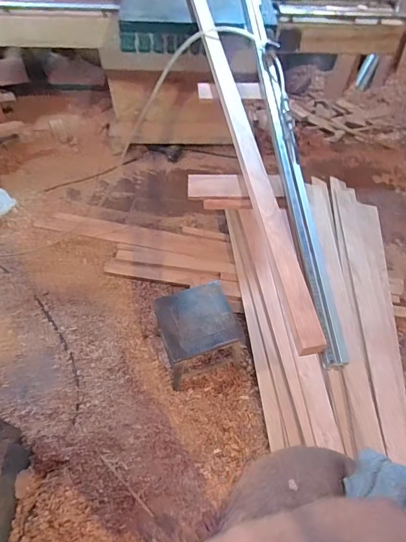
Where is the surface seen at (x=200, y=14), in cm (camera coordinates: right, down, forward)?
(-0.8, -91.4, 146.9)

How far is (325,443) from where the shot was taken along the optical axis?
125.4cm

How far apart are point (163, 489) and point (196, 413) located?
302mm

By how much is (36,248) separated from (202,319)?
3.392 feet

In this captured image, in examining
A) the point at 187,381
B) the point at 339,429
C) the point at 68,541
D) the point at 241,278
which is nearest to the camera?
the point at 68,541

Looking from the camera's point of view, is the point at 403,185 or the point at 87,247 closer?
the point at 87,247

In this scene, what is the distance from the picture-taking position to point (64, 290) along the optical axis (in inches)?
70.52

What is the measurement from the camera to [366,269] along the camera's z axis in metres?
1.79

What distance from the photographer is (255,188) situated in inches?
34.89

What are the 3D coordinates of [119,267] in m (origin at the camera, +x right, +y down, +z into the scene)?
(-0.411, -0.006, 1.843)

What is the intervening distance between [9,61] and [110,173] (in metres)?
0.91

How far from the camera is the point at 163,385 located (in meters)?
1.49

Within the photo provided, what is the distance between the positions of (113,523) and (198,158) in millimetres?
2009

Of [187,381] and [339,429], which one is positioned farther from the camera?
[187,381]

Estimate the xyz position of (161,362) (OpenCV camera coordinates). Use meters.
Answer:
(-0.180, 0.403, 1.548)

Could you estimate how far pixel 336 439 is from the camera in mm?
1290

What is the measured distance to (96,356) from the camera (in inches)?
61.96

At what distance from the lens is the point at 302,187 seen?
898mm

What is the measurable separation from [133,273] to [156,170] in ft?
2.71

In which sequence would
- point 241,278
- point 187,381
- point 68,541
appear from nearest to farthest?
point 68,541 → point 187,381 → point 241,278

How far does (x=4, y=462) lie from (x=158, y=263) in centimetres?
106.5

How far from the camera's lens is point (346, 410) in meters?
1.35

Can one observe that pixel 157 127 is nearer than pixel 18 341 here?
No
